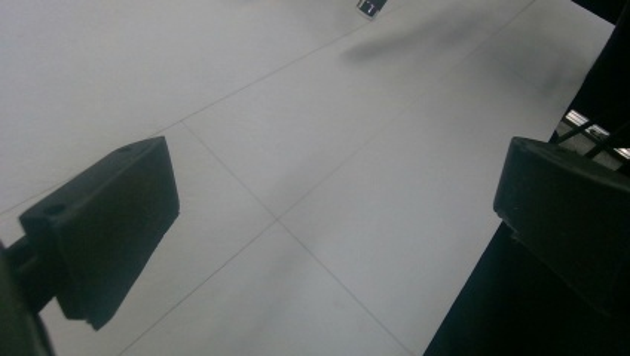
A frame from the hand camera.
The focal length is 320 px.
1. What's the depth of the spot at pixel column 164, row 260 in this frame (centimetres)? Reply in plain English.
16.6cm.
2. How far away from the viewer does the spot at pixel column 33, row 82 sit (centimetres)? Reply in plain English.
20.0cm or so.
3. Now find how far the spot at pixel column 482, row 91 is from the spot at pixel column 290, row 298. Measure in centimetres. Reply in plain English.
26.5cm
4. is the camera less than 50cm away from the spot at pixel column 320, row 117
Reply YES or NO.
YES
